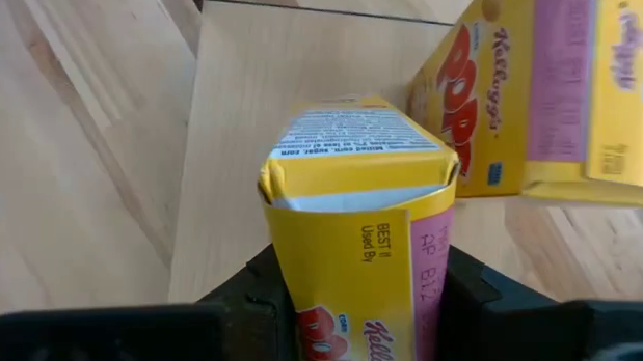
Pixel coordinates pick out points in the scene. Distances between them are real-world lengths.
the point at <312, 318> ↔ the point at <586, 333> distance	4.5 cm
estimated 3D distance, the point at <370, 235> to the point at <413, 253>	0.9 cm
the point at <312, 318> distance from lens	6.7 cm
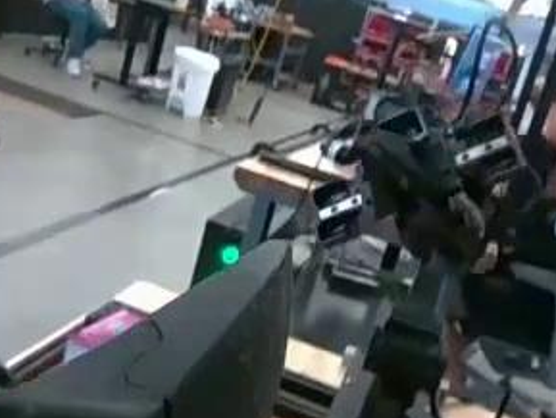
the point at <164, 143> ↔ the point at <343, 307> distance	293.8 cm
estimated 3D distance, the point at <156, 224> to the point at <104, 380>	367.0 cm
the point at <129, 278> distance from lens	301.9 cm
